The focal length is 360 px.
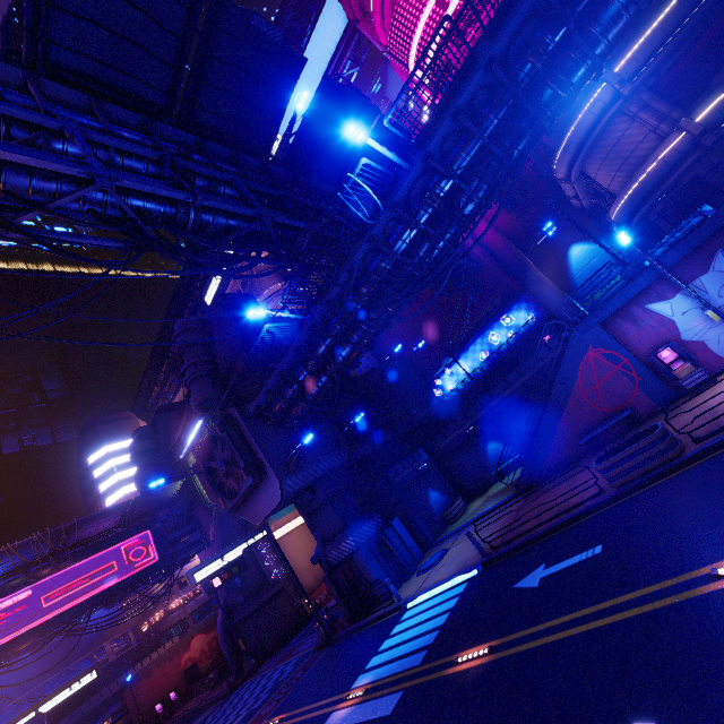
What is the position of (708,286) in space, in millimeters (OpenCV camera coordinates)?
(13237, -2872, 13820)

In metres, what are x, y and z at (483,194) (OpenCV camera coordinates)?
(4.60, -6.35, 13.68)

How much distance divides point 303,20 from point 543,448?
4644 centimetres

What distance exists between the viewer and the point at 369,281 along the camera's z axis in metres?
15.3

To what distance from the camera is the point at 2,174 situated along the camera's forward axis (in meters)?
7.97

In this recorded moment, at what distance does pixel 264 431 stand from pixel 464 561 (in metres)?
12.2

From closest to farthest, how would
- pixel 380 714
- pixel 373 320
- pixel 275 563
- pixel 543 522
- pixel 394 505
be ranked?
pixel 380 714
pixel 543 522
pixel 373 320
pixel 394 505
pixel 275 563

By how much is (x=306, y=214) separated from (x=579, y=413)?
1524 cm

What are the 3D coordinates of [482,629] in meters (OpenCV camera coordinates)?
(3.24, 7.20, 9.74)

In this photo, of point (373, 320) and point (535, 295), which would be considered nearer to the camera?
point (373, 320)

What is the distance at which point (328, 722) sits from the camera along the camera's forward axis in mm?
11328

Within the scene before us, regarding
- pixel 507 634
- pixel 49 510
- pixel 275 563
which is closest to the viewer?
pixel 507 634

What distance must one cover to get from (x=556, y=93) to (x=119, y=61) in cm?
1407

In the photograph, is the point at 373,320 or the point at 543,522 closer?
the point at 543,522

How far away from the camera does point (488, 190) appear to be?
13.6 metres

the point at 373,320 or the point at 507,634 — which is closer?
the point at 507,634

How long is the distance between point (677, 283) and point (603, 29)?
8973 mm

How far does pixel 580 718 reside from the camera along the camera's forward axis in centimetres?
539

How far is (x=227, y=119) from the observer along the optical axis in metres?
14.6

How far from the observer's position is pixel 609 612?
6953mm

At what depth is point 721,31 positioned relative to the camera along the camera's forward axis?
1692cm

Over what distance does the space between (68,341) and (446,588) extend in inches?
593

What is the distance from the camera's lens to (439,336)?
34938 millimetres
